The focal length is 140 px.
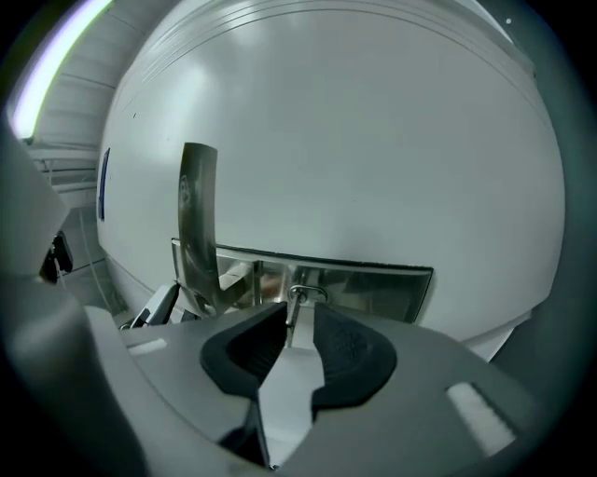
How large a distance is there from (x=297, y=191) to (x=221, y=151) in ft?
0.355

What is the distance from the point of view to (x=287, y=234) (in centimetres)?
14.7

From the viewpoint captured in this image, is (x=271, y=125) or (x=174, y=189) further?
(x=174, y=189)

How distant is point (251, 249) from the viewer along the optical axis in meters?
0.154

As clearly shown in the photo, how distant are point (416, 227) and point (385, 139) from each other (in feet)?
0.313

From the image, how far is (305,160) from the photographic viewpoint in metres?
0.130

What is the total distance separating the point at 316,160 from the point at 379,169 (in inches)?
2.43

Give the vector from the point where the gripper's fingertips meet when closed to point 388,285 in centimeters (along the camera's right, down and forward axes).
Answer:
(9.5, -0.3, 1.9)

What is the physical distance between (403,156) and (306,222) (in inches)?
4.75

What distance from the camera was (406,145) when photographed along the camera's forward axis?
0.109 metres

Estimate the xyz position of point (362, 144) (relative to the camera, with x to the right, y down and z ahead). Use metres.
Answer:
(0.059, -0.090, 0.118)

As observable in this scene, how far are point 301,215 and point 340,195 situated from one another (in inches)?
1.71

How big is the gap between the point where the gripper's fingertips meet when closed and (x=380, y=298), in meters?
0.093

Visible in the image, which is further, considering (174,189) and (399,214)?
(174,189)

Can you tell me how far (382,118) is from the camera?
107 millimetres

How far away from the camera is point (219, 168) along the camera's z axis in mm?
146

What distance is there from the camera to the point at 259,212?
146 mm

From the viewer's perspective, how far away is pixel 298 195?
0.137m

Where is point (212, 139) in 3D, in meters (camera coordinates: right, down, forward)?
(-0.114, -0.124, 0.141)

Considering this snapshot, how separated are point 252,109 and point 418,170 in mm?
195

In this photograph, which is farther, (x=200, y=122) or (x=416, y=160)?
(x=200, y=122)

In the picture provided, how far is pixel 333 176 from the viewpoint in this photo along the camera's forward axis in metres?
0.129

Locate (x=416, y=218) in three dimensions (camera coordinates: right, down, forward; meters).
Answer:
(0.118, -0.018, 0.121)

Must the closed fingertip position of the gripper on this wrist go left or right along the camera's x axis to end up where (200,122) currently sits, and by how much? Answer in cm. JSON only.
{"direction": "left", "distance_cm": 13.5}
